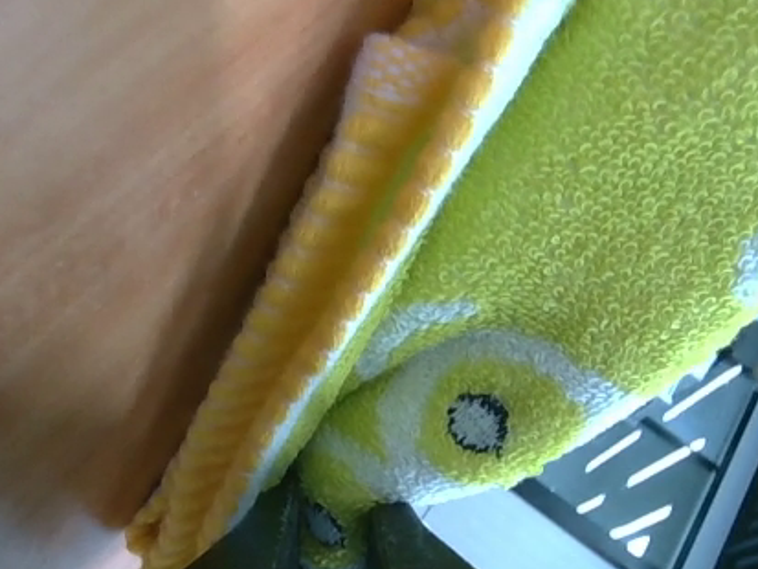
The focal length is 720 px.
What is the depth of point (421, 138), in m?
0.087
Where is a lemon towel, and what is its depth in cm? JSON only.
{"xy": [707, 127], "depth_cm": 8.5}
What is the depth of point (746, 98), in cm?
8.2
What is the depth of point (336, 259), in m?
0.098
